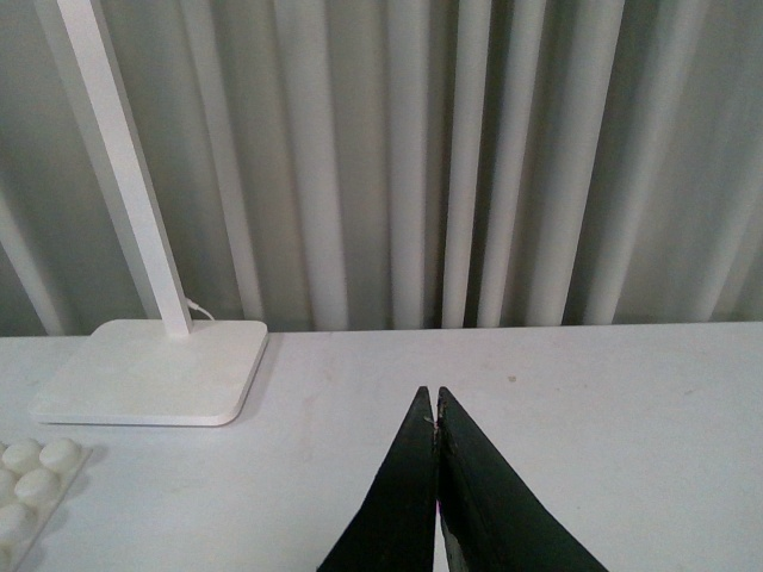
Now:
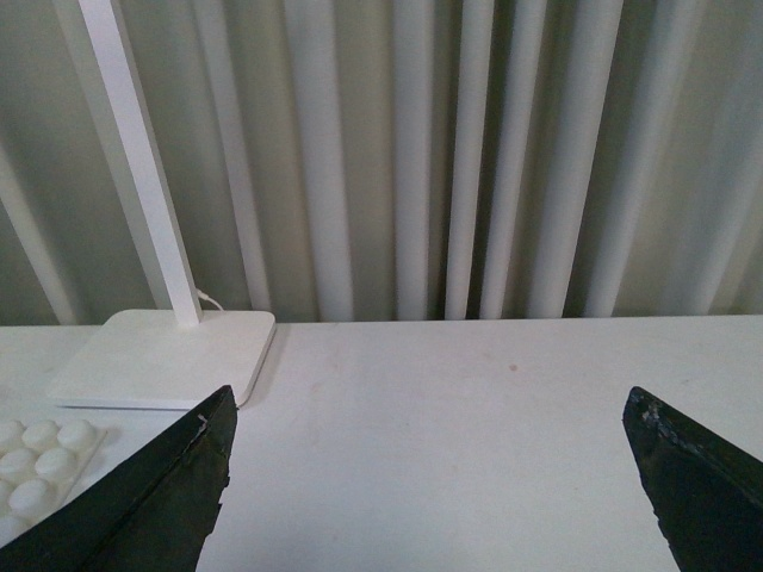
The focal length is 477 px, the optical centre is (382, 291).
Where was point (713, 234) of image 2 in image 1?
[716, 239]
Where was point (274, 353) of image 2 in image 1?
[267, 364]
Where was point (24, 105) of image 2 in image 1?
[5, 109]
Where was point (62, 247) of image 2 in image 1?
[48, 255]
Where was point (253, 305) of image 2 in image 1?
[245, 313]
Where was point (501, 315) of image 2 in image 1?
[499, 322]
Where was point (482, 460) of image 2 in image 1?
hidden
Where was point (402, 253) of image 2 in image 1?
[397, 259]
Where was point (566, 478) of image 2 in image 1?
[568, 496]
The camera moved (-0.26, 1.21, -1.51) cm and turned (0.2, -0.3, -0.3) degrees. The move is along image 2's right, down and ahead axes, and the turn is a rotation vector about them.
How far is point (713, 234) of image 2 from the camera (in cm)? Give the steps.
Same point in image 1: (716, 239)
Lens distortion: small
Corrected for the turn = (716, 239) rotated by (-0.2, 0.3, 0.3) degrees = (720, 242)
Parallax in y = 242 - 234 = 8 px, too small to triangulate
Depth ≈ 57.6 cm
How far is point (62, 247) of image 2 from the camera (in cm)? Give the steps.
Same point in image 1: (48, 255)
Lens distortion: small
Corrected for the turn = (48, 255) rotated by (-0.2, 0.3, 0.3) degrees = (52, 255)
Parallax in x = 52 - 62 = -10 px
Pixels from centre = 52 - 382 = -330 px
Depth = (focal length * move right - pixels from centre * move ahead) / parallax = (477 * (-0.26) - (-330) * (-1.51)) / (-10) = (-124.02 - 498.3) / (-10) = -622.32 / (-10) = 62.2 cm
